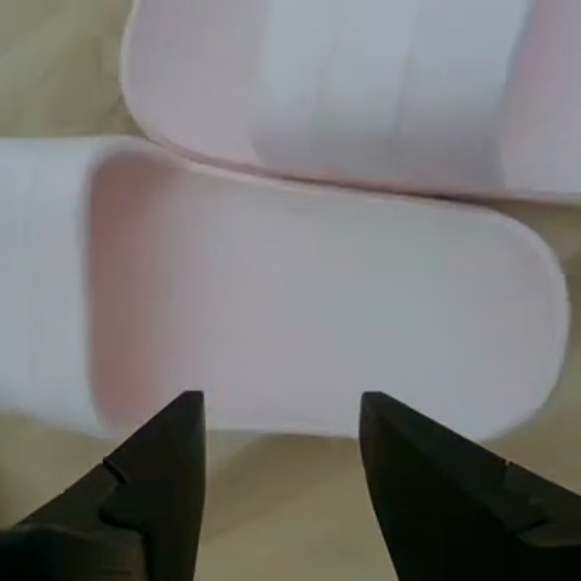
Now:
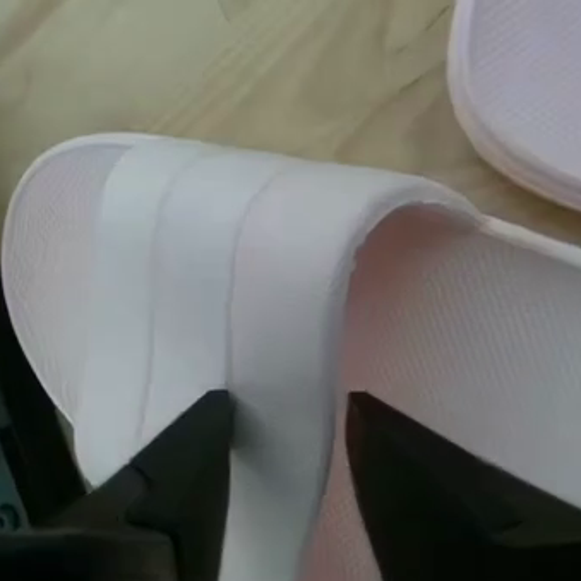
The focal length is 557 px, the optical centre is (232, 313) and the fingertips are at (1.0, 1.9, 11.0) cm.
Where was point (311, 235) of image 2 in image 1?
[63, 180]
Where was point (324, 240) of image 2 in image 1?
[72, 181]
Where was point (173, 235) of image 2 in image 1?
out of view
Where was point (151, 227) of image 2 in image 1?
out of view
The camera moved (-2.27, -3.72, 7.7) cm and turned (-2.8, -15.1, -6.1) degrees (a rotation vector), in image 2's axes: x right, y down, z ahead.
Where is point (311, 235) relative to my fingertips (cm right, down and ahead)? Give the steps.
In image 1: (63, 180)
Lens distortion: small
Without the rotation = (63, 180) rotated by (2.8, 15.1, 6.1) degrees = (229, 148)
Shift in y = 148 - 235 = -87 px
Pixels from centre = 148 - 313 = -165 px
Depth = (focal length · move down - pixels from centre · move ahead) / shift = (557 · (-3.72) - (-165) · 7.7) / (-87) = (-2072.04 - (-1270.5)) / (-87) = -801.54 / (-87) = 9.2 cm
Right of the camera = (x - centre x) · depth / focal length = (311 - 232) · 9.2 / 557 = 1.3 cm
Down from the camera = (y - centre y) · depth / focal length = (235 - 313) · 9.2 / 557 = -1.3 cm
Offset = (right, down, depth) - fingertips = (1.3, -1.3, 9.2) - (1.0, 1.9, 11.0) = (0.3, -3.2, -1.8) cm
Would the fingertips close on that exact spot? no
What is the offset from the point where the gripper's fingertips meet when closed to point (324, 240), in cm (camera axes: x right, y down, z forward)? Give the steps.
In image 1: (72, 181)
Lens distortion: small
Without the rotation = (72, 181) rotated by (2.8, 15.1, 6.1) degrees = (238, 149)
Shift in y = 149 - 240 = -91 px
Pixels from centre = 149 - 313 = -164 px
Depth = (focal length · move down - pixels from centre · move ahead) / shift = (557 · (-3.72) - (-164) · 7.7) / (-91) = (-2072.04 - (-1262.8)) / (-91) = -809.24 / (-91) = 8.9 cm
Right of the camera = (x - centre x) · depth / focal length = (324 - 232) · 8.9 / 557 = 1.5 cm
Down from the camera = (y - centre y) · depth / focal length = (240 - 313) · 8.9 / 557 = -1.2 cm
Offset = (right, down, depth) - fingertips = (1.5, -1.2, 8.9) - (1.0, 1.9, 11.0) = (0.5, -3.1, -2.1) cm
Would the fingertips close on that exact spot? no
